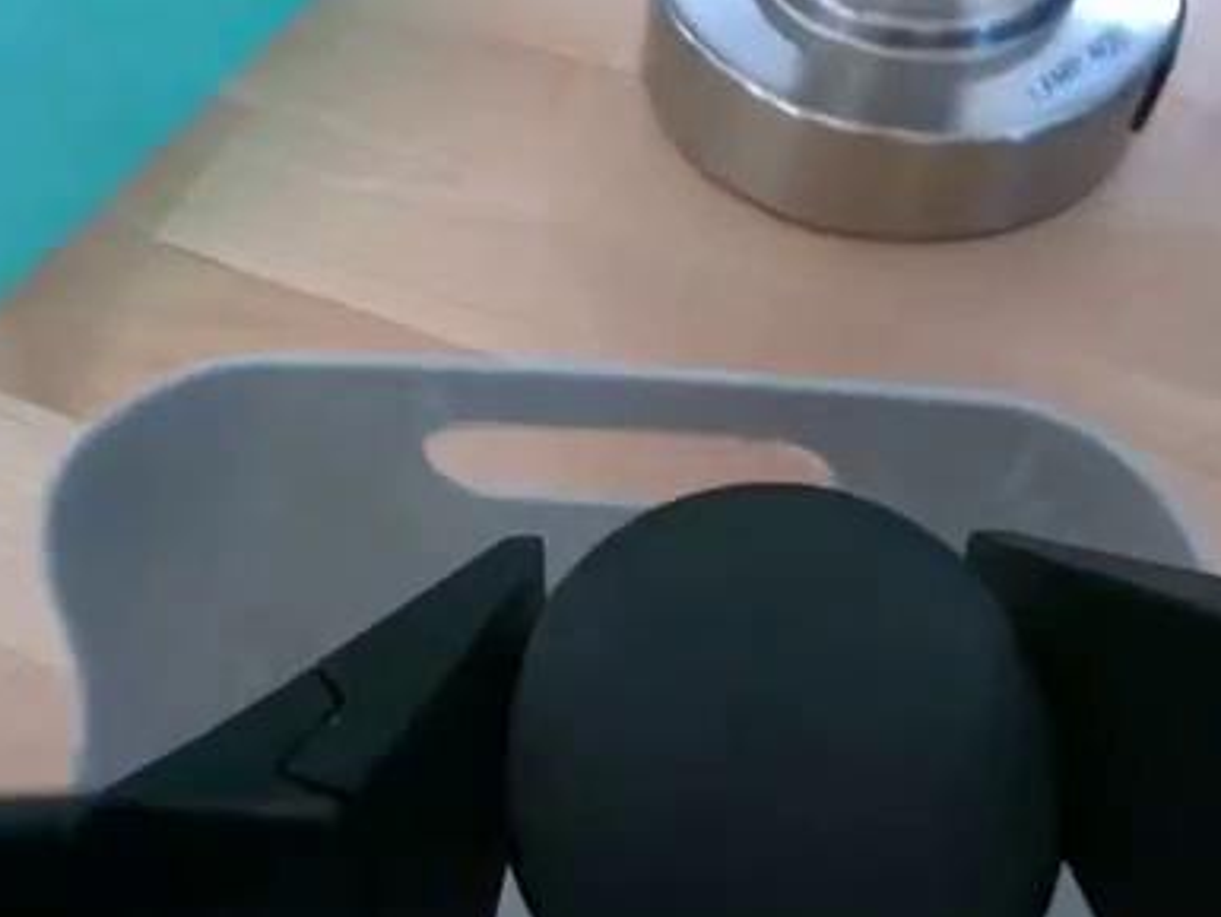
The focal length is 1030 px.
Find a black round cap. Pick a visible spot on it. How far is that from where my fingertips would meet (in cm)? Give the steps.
Where the fingertips would meet: at (774, 587), depth ≈ 10.9 cm
Black round cap: at (784, 782), depth ≈ 7.7 cm
Ahead = object depth − fingertip depth = 7.7 − 10.9 = -3.2 cm
Right of the fingertips ≈ -0.2 cm
Down from the fingertips ≈ 0.9 cm
Total distance = √(ahead² + right² + down²) = √((-3.2)² + (-0.2)² + 0.9²) = 3.3 cm
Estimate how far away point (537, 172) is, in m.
0.257
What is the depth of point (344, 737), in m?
0.063
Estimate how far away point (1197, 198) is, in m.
0.249
